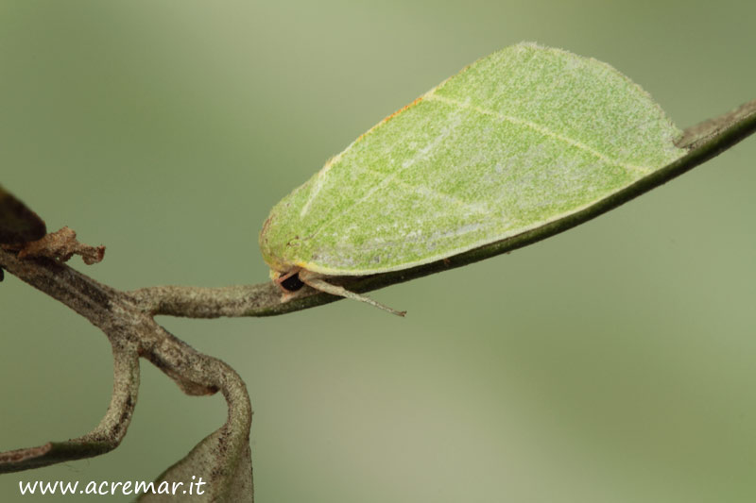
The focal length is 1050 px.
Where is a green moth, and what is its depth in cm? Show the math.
Location: (468, 168)
Edge pixels: (264, 251), (649, 96)
Size in the image = √((649 - 264)² + (251 - 96)²) = 415 px
Actual size ≈ 2.2 cm
Distance = focal length · actual size / size in the image = 1050 · 2.2 / 415 = 5.6 cm
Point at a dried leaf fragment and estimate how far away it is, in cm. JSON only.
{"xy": [62, 247], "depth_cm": 5.3}
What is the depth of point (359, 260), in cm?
5.6
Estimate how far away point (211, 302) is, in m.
0.06
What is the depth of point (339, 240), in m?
0.06
